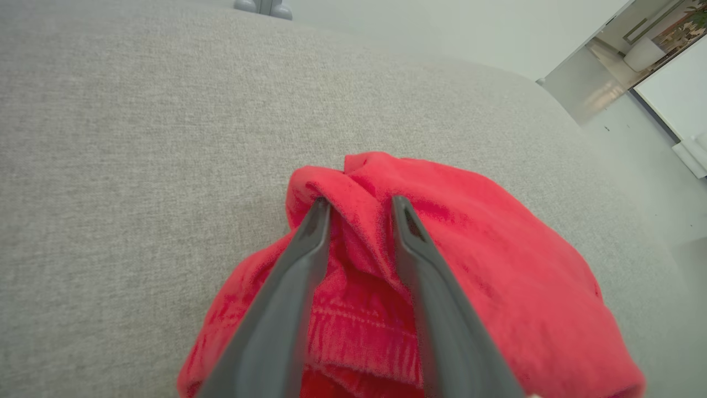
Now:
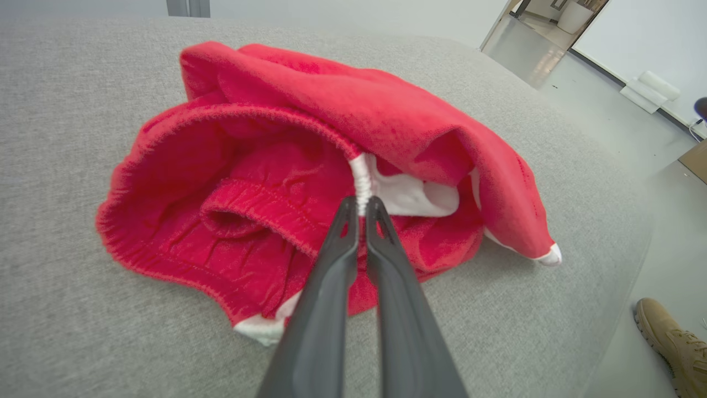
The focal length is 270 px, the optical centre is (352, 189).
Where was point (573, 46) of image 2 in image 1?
[635, 87]
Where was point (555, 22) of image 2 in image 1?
[623, 55]
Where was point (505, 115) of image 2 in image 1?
[575, 195]
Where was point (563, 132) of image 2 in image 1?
[625, 220]
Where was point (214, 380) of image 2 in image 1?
out of view
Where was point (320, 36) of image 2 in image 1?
[401, 66]
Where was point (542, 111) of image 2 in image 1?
[609, 191]
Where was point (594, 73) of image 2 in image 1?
[649, 121]
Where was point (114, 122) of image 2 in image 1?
[191, 178]
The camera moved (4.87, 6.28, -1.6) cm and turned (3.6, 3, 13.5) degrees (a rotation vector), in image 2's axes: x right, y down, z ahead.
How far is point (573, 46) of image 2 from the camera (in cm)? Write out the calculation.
In image 1: (635, 87)
Lens distortion: too large to triangulate
Depth by eye: about 335.2 cm
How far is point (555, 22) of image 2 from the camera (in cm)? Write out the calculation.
In image 1: (623, 55)
Lens distortion: too large to triangulate
Depth by eye: about 385.1 cm
